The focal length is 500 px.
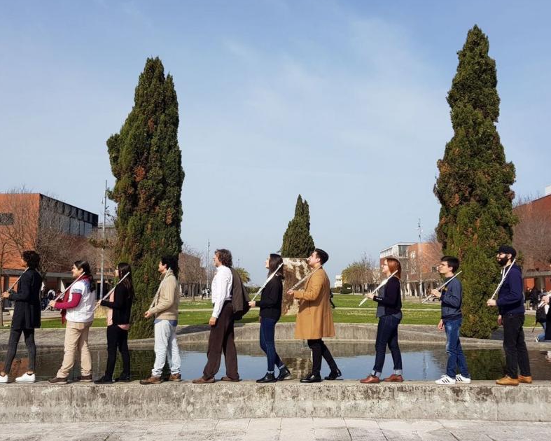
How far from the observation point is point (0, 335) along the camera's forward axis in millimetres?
17162

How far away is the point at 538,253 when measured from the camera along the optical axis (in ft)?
129

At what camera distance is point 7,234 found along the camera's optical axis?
33.7 meters

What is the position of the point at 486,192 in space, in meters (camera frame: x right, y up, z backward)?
(7.28, 0.95, -16.90)

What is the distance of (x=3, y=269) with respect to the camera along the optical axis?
120ft

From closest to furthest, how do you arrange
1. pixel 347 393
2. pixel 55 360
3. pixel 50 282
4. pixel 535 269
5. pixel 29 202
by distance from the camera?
pixel 347 393
pixel 55 360
pixel 29 202
pixel 535 269
pixel 50 282

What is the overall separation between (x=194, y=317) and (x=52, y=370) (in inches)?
554

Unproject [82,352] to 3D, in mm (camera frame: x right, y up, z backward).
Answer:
(-2715, -1860, -7146)

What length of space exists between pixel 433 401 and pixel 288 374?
2.08 m

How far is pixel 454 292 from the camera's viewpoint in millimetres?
6673

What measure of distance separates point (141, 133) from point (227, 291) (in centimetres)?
1345

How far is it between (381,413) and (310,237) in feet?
96.3

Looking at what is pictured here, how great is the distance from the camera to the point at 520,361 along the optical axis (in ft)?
20.8

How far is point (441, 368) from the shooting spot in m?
10.4

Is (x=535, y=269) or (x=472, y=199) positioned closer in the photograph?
(x=472, y=199)

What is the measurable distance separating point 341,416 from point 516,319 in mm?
2542

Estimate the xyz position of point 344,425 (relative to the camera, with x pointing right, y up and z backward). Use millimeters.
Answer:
(818, -2437, -5885)

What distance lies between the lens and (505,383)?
6.15 m

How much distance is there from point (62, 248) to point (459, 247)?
27.9 meters

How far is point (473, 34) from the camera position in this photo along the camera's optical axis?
59.6ft

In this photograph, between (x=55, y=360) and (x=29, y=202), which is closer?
(x=55, y=360)

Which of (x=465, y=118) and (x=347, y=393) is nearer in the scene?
(x=347, y=393)

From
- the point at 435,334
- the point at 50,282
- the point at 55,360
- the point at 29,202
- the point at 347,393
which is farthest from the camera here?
the point at 50,282
